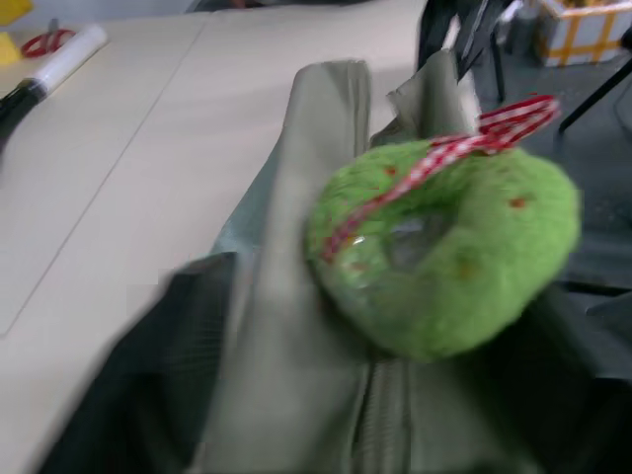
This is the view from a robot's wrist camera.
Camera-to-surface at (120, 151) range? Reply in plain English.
The surface at (120, 151) is at a depth of 42.0 cm.

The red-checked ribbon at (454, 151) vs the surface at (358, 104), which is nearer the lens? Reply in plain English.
Checking the red-checked ribbon at (454, 151) against the surface at (358, 104), the one with less depth is the red-checked ribbon at (454, 151).

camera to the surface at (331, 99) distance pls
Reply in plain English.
The estimated depth of the surface at (331, 99) from the camera is 15.2 cm.

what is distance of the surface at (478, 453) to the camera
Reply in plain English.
The camera's distance to the surface at (478, 453) comes out to 6.9 cm.

